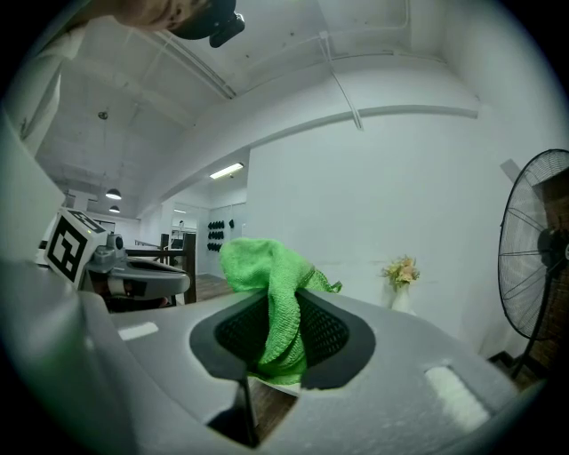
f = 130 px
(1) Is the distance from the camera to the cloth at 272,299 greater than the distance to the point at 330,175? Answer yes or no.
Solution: no
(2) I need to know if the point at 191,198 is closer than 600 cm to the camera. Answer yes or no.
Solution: yes
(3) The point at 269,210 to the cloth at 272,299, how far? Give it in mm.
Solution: roughly 974 mm
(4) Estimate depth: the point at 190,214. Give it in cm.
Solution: roughly 440.0 cm
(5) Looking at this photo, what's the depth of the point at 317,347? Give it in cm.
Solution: roughly 6.8 cm
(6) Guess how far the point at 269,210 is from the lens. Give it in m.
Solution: roughly 1.048 m
